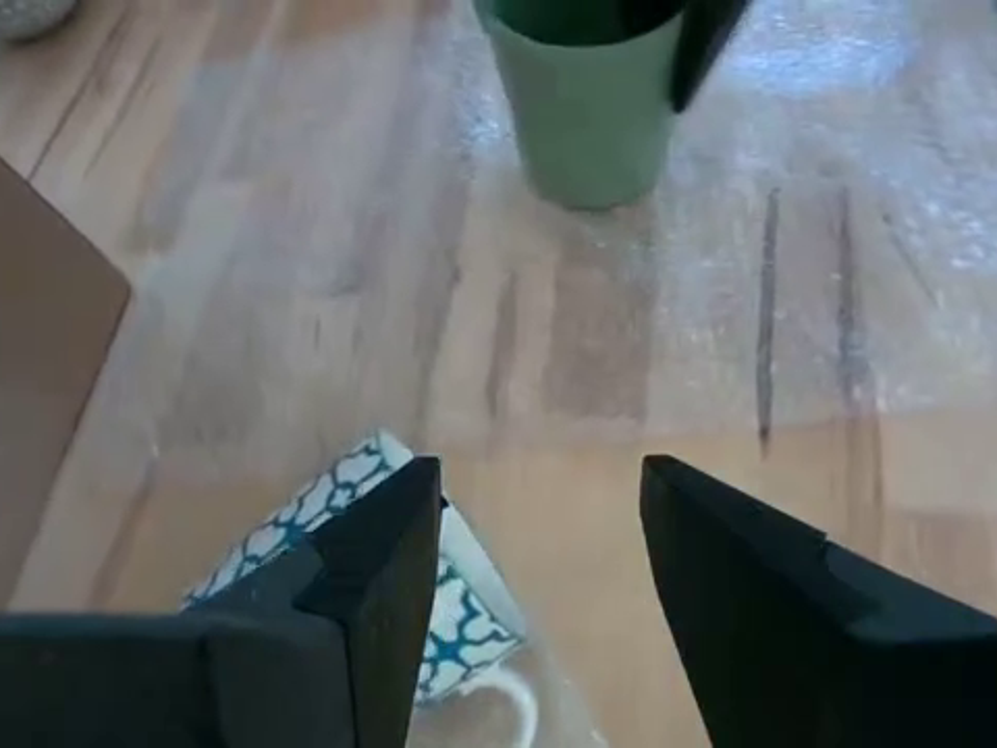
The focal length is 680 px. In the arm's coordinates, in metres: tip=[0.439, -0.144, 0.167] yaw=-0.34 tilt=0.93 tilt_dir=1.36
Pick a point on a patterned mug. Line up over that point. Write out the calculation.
Patterned mug: pixel (460, 616)
Where the gripper would land: (574, 668)
Offset right in the image: about -0.029 m
Offset up in the image: about 0.003 m
Image right, in the arm's axes = (cos(yaw), sin(yaw)) = (cos(-0.34), sin(-0.34)) = (0.943, -0.333)
Image up, in the arm's axes = (-sin(yaw), cos(yaw)) = (0.333, 0.943)
Move = offset right * image right + offset up * image up = -0.029 * (0.943, -0.333) + 0.003 * (0.333, 0.943) = (-0.026, 0.012) m
New position = tip + move = (0.439, -0.144) + (-0.026, 0.012) = (0.413, -0.132) m
Length of the move = sqrt((-0.026)^2 + 0.012^2) = 0.029 m
Already lined up (within 0.02 m)? 0.029 >= 0.02, so no
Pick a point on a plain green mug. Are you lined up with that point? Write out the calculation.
Plain green mug: pixel (588, 104)
Where the gripper would land: (574, 668)
Offset right in the image: about 0.026 m
Offset up in the image: about 0.204 m
Image right, in the arm's axes = (cos(yaw), sin(yaw)) = (cos(-0.34), sin(-0.34)) = (0.943, -0.333)
Image up, in the arm's axes = (-sin(yaw), cos(yaw)) = (0.333, 0.943)
Move = offset right * image right + offset up * image up = 0.026 * (0.943, -0.333) + 0.204 * (0.333, 0.943) = (0.092, 0.184) m
New position = tip + move = (0.439, -0.144) + (0.092, 0.184) = (0.531, 0.040) m
Length of the move = sqrt(0.092^2 + 0.184^2) = 0.206 m
Lined up (within 0.02 m)? 0.206 >= 0.02, so no
